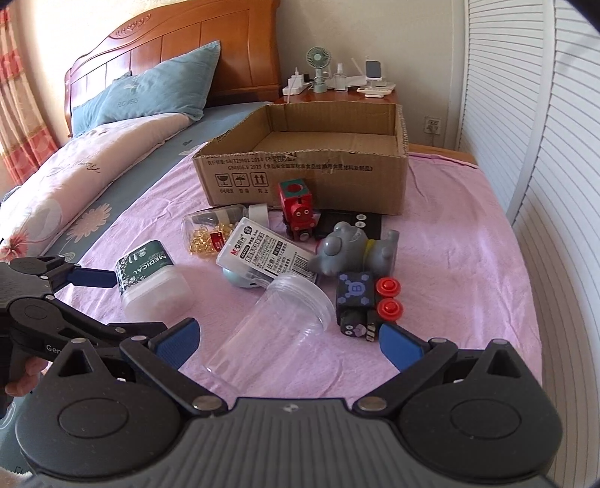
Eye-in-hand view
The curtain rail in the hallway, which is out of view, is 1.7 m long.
(1) Check if point x=376, y=279 is closer to camera than point x=438, y=241. (yes/no)
Solution: Yes
(2) What's the spatial distance between the spot at x=263, y=250 and point x=343, y=53 in meters?
Solution: 1.24 m
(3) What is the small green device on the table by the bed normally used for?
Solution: Blowing air to cool someone
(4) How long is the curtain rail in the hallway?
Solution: 1.7 m
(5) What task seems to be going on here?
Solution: A gripper seems to be about to pick up small items spread on a bed, perhaps to put them in the open box.
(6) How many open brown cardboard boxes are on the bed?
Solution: One
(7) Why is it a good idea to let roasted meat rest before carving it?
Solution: Resting helps the meat hold on to its juices when it is cut.
(8) Please compare the red toy train at x=296, y=210 and the nightstand at x=338, y=94 and say which is nearer to the camera.
Solution: The red toy train
(9) How far does point x=402, y=387 lie from the point of view of this shot in meters?
Solution: 0.06 m
